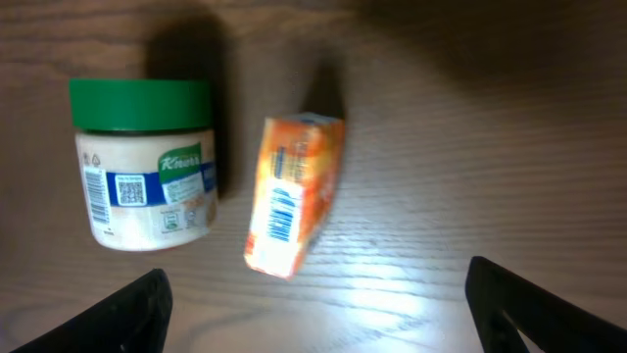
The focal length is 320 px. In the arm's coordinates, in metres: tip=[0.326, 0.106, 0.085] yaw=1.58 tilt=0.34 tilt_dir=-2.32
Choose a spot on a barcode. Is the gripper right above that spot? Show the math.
Barcode: pixel (94, 175)
Where the gripper would land: (352, 202)
Error right in the image: about -0.110 m
Error up in the image: about 0.024 m
Image right, in the arm's axes = (cos(yaw), sin(yaw)) = (cos(1.58), sin(1.58)) = (-0.009, 1.000)
Image up, in the arm's axes = (-sin(yaw), cos(yaw)) = (-1.000, -0.009)
Move = error right * image right + error up * image up = -0.110 * (-0.009, 1.000) + 0.024 * (-1.000, -0.009) = (-0.023, -0.110) m
Target = tip + move = (0.326, 0.106) + (-0.023, -0.110) = (0.303, -0.004) m
Distance to move = sqrt((-0.023)^2 + (-0.110)^2) = 0.112 m
Lined up (within 0.02 m)? 0.112 >= 0.02, so no
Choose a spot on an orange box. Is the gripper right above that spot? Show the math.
Orange box: pixel (304, 136)
Where the gripper would land: (352, 202)
Error right in the image: about -0.015 m
Error up in the image: about 0.042 m
Image right, in the arm's axes = (cos(yaw), sin(yaw)) = (cos(1.58), sin(1.58)) = (-0.009, 1.000)
Image up, in the arm's axes = (-sin(yaw), cos(yaw)) = (-1.000, -0.009)
Move = error right * image right + error up * image up = -0.015 * (-0.009, 1.000) + 0.042 * (-1.000, -0.009) = (-0.042, -0.015) m
Target = tip + move = (0.326, 0.106) + (-0.042, -0.015) = (0.284, 0.091) m
Distance to move = sqrt((-0.042)^2 + (-0.015)^2) = 0.045 m
Lined up (within 0.02 m)? 0.045 >= 0.02, so no
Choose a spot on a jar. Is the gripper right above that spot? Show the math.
Jar: pixel (142, 118)
Where the gripper would land: (352, 202)
Error right in the image: about -0.086 m
Error up in the image: about 0.050 m
Image right, in the arm's axes = (cos(yaw), sin(yaw)) = (cos(1.58), sin(1.58)) = (-0.009, 1.000)
Image up, in the arm's axes = (-sin(yaw), cos(yaw)) = (-1.000, -0.009)
Move = error right * image right + error up * image up = -0.086 * (-0.009, 1.000) + 0.050 * (-1.000, -0.009) = (-0.049, -0.086) m
Target = tip + move = (0.326, 0.106) + (-0.049, -0.086) = (0.277, 0.020) m
Distance to move = sqrt((-0.049)^2 + (-0.086)^2) = 0.099 m
Lined up (within 0.02 m)? 0.099 >= 0.02, so no
